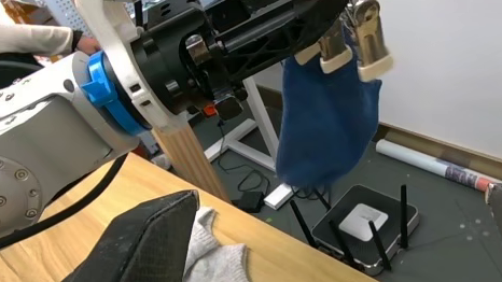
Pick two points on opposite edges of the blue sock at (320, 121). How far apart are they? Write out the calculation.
Physical size ≈ 7.1 cm
Edge pixels: (283, 119), (376, 126)
Size in the image = √((376 − 283)² + (126 − 119)²) = 93 px
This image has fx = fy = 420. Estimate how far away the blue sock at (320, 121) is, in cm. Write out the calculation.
Distance from the camera = focal length × physical size / size in the image = 420 × 7.1 / 93 = 32.1 cm
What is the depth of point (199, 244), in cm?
40.8
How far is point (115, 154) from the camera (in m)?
0.235
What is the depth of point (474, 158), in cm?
123.9
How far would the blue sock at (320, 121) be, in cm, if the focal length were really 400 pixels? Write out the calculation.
Distance from the camera = focal length × physical size / size in the image = 400 × 7.1 / 93 = 30.5 cm
